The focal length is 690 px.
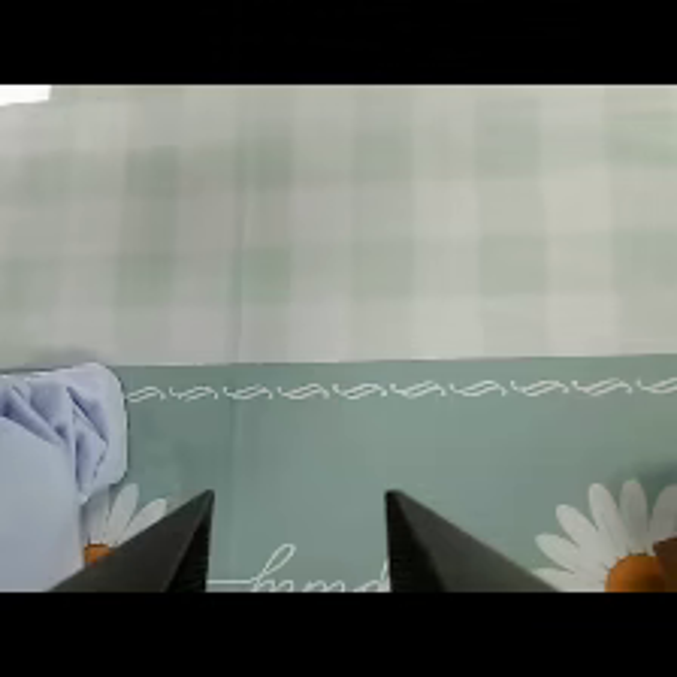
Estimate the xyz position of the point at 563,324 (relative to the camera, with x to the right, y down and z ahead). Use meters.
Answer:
(0.161, -0.031, 0.415)

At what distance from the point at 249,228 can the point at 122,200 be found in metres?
0.09

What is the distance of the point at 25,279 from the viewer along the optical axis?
47.7 cm

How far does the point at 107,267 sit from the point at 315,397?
170mm

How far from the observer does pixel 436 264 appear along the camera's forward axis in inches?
17.12

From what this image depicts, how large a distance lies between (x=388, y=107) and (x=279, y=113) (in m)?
0.07

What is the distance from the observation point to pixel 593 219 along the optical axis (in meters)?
0.42

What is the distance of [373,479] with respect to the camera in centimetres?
41.5

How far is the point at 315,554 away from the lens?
411mm

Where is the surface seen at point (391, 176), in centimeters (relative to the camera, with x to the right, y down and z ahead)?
(6.4, -13.0, 45.2)

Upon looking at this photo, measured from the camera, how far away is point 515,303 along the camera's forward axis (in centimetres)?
42.2

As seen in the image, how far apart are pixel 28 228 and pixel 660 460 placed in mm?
430

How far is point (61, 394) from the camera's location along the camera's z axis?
16.52 inches

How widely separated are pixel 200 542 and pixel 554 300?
0.32 metres

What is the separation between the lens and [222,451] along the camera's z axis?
0.43 metres

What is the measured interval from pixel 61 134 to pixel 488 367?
13.25 inches

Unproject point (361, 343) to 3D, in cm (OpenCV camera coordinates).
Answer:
(4.2, -2.1, 43.3)

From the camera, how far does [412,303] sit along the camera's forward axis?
43.2cm
